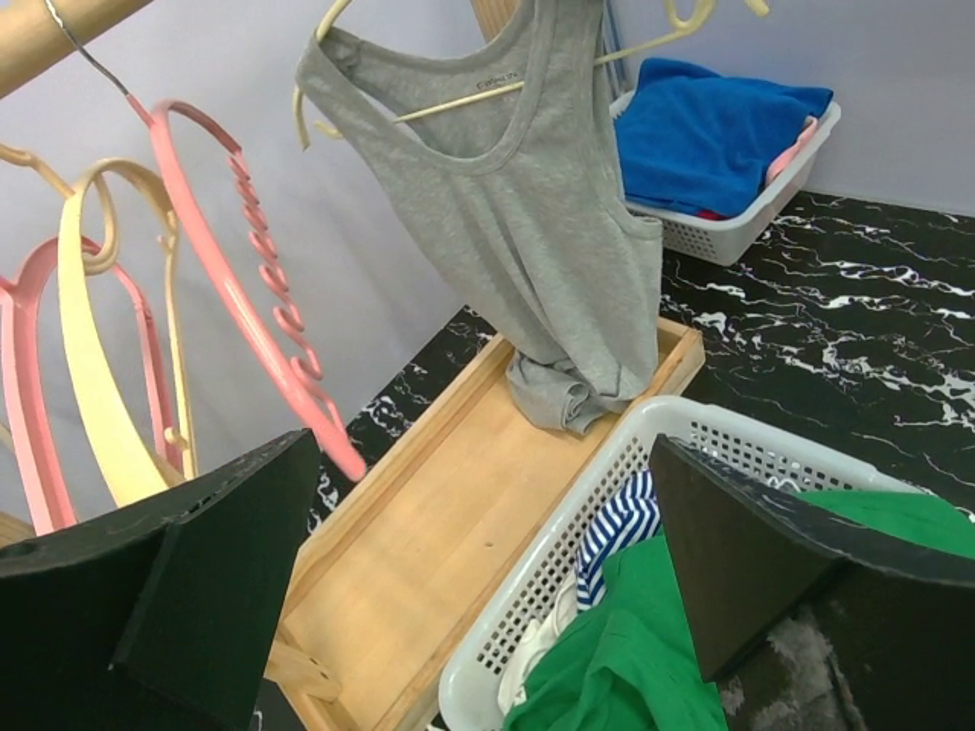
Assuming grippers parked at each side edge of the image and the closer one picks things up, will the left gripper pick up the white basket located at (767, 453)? no
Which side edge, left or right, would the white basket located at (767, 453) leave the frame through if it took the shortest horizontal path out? right
